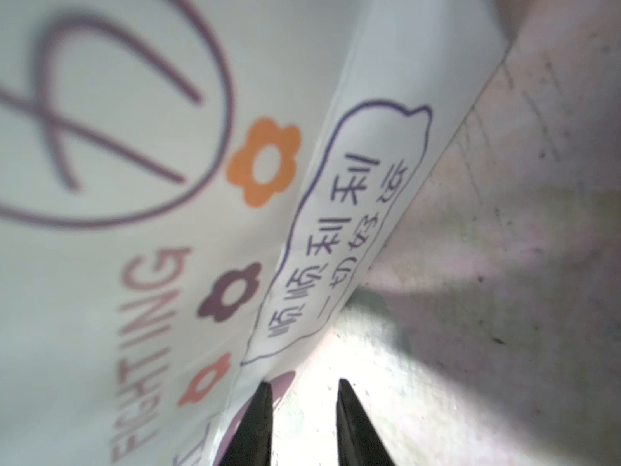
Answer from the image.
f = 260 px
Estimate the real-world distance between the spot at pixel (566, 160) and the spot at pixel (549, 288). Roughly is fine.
3 centimeters
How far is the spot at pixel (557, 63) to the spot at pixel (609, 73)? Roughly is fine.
1 centimeter
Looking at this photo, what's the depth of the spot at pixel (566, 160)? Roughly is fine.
7 centimeters
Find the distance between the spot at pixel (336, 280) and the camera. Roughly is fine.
10 centimeters
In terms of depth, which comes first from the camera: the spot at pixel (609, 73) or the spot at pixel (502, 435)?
the spot at pixel (609, 73)
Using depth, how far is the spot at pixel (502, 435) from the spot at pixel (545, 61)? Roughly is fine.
10 centimeters
